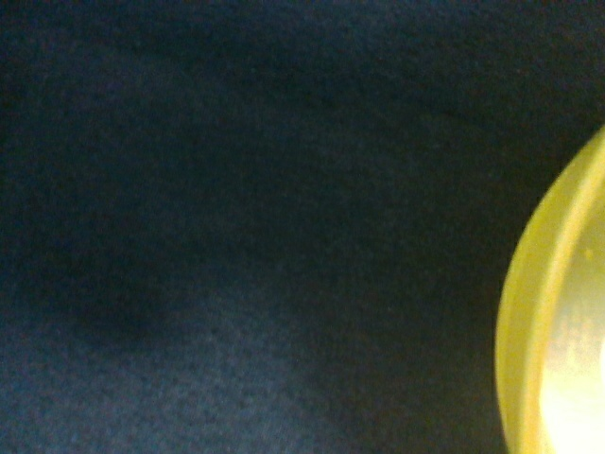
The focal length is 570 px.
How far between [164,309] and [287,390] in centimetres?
2.7

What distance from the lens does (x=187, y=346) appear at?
107mm

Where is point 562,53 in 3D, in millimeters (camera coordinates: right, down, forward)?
(47, -32, 105)

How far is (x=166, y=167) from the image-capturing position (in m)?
0.107

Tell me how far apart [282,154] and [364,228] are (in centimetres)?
2.0

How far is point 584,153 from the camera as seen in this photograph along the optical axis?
104mm

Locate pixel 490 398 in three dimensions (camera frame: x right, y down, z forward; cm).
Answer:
(3.4, 3.1, 10.6)

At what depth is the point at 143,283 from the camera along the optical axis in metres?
0.107

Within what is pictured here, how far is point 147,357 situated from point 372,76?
0.218 ft

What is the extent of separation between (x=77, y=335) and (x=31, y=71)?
1.96 inches

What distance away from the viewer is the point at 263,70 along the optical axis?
4.20 inches

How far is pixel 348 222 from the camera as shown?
0.106 metres

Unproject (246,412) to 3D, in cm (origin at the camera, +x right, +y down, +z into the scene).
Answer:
(-1.1, 3.4, 10.6)

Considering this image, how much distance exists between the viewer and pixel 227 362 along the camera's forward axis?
10.6cm

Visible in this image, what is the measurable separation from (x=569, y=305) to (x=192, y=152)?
0.074m

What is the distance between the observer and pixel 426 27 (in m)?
0.106

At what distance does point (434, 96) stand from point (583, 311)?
0.154 feet

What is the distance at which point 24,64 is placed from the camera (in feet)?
0.354
